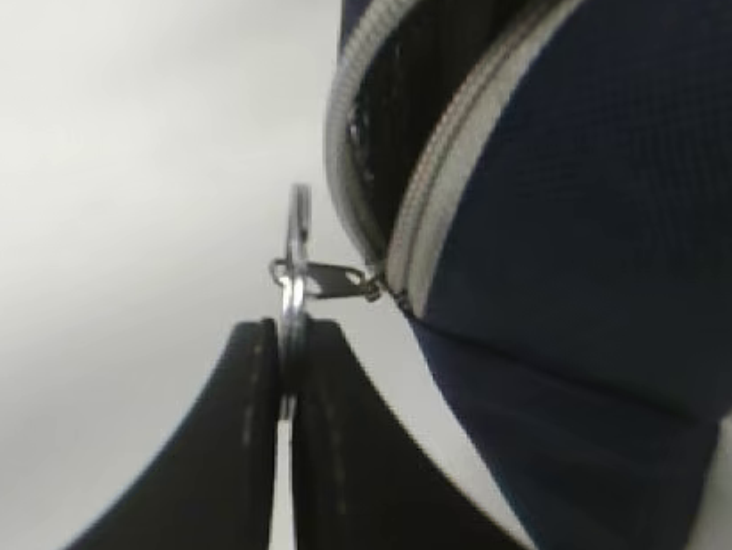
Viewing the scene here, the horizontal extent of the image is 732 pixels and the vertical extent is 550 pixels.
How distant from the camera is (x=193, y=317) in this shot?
0.281 metres

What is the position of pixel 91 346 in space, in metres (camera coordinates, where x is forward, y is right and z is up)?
(0.281, -0.089, -0.023)

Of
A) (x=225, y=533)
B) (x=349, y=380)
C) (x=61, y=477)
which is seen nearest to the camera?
(x=225, y=533)

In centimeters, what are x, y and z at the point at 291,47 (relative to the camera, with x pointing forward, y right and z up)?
(31.8, -2.8, 8.5)

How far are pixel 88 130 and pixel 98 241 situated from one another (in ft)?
0.154

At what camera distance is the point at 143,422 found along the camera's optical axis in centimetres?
26.9

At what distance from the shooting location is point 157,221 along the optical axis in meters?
0.296

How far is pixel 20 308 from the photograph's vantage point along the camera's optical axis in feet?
0.950

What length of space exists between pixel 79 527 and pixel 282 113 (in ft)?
0.494

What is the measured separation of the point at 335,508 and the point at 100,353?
0.719 ft

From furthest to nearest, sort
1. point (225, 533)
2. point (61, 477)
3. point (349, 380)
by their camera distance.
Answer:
1. point (61, 477)
2. point (349, 380)
3. point (225, 533)

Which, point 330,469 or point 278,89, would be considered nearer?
point 330,469

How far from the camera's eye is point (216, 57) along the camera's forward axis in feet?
1.051

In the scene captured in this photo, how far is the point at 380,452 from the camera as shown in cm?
8.6

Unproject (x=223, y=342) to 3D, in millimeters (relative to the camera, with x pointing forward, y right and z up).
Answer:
(277, -45, -21)

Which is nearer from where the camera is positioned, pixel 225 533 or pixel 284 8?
pixel 225 533

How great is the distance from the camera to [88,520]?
26.0cm

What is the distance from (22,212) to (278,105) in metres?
0.100

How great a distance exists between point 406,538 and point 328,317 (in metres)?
0.204

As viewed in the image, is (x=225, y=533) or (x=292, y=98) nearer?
(x=225, y=533)

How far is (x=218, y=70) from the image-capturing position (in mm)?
318

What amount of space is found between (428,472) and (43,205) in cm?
25.5

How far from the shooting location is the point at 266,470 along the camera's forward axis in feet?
0.276
